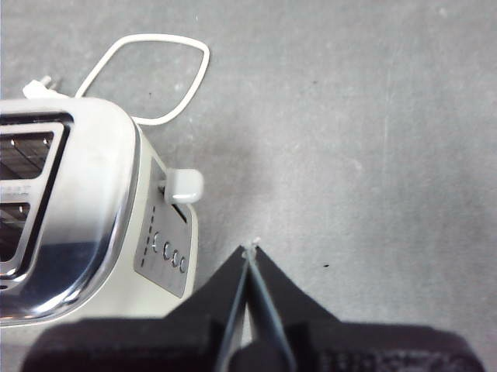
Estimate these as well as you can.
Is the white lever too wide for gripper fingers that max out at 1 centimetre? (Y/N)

Y.

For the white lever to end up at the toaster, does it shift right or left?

Left.

